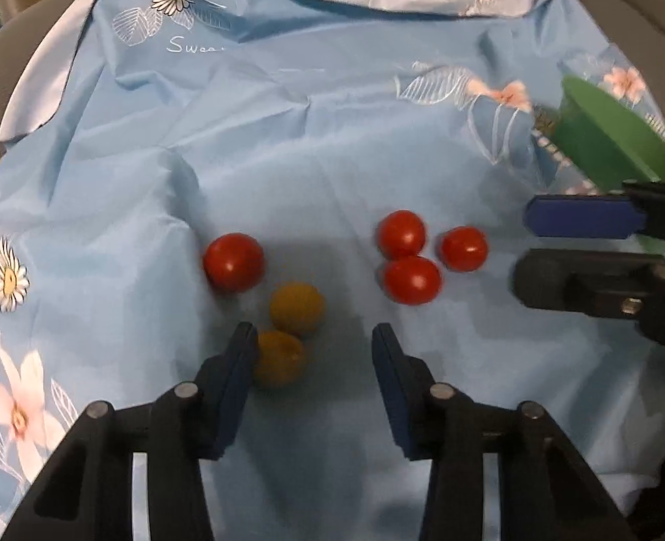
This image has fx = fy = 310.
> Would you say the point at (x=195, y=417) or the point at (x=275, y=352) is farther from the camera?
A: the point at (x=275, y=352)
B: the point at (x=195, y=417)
A
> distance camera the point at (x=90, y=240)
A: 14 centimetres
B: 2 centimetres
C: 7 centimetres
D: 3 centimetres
A
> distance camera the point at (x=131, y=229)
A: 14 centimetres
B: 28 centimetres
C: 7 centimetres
A
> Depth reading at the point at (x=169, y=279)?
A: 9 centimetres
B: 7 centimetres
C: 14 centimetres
C
